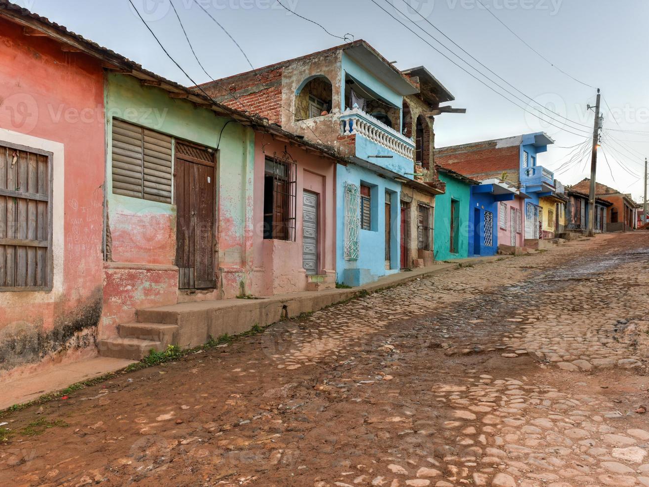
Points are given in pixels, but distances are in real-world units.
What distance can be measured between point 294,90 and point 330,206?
334cm

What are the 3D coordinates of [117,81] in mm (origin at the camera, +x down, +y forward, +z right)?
(-2195, 6499, -2812)

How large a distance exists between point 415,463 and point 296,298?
5766 millimetres

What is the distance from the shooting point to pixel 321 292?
10048 millimetres

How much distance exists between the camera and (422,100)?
17.0m

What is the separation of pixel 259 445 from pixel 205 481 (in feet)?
1.82

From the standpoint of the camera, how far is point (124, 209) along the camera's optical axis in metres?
6.57

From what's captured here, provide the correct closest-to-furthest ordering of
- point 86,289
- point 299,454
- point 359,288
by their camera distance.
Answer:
point 299,454 → point 86,289 → point 359,288

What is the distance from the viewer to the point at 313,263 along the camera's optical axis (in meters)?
11.4

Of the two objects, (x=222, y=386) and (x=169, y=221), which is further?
(x=169, y=221)

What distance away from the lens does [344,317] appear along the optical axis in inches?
341

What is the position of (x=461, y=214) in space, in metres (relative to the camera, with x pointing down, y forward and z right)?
(-1.20, 20.02, 5.63)

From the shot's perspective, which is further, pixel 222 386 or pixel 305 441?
pixel 222 386

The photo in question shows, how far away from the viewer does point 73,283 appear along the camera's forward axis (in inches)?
226

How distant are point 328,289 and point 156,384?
5.94 m

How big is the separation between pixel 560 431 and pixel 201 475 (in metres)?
2.52

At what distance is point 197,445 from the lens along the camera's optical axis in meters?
3.54

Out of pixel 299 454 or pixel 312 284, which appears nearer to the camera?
pixel 299 454

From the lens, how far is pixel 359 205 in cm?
1296

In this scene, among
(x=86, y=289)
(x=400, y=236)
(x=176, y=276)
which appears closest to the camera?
(x=86, y=289)

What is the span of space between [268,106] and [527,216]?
61.8 ft

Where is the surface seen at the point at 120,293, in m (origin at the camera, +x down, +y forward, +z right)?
(0.66, 6.36, -2.71)

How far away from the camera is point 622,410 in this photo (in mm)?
3899
